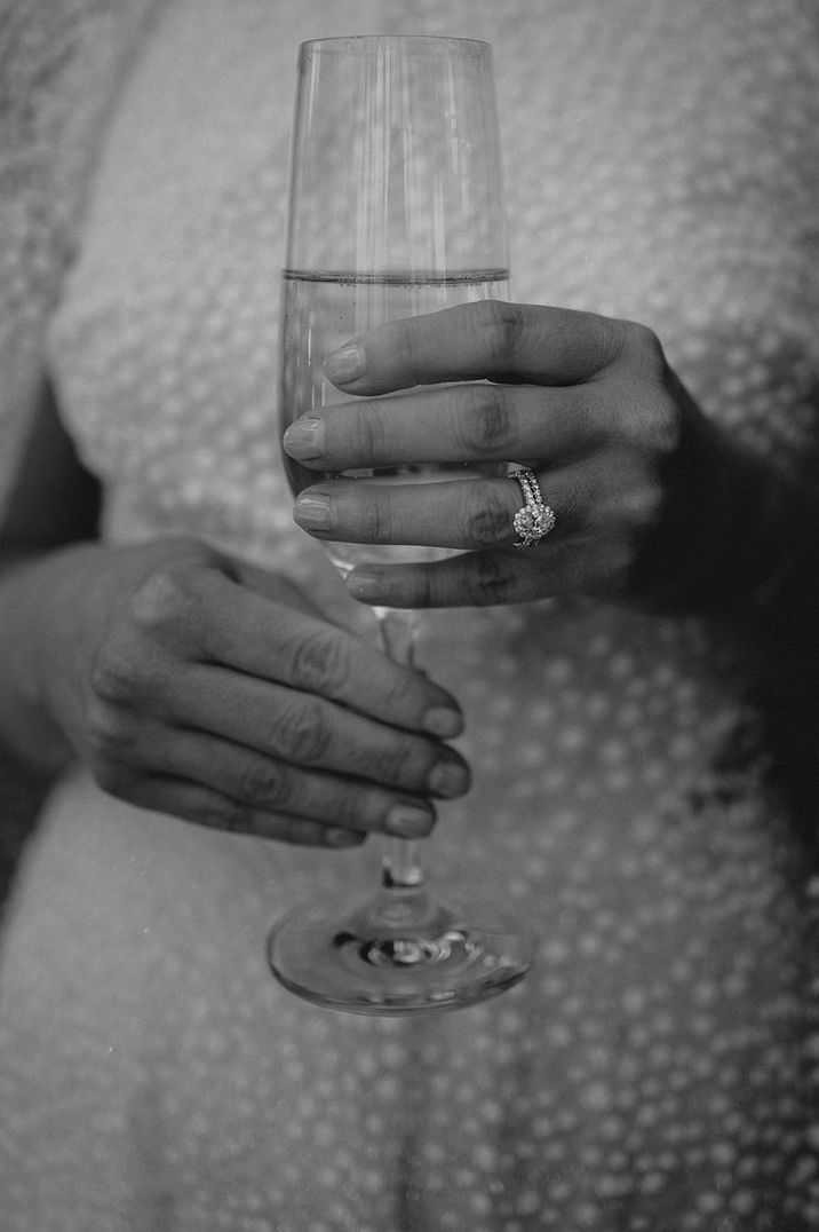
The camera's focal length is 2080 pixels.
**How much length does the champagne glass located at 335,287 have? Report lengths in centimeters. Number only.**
21.7

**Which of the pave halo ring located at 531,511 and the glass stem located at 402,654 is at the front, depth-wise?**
pave halo ring

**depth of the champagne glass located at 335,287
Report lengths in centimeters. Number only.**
45.6

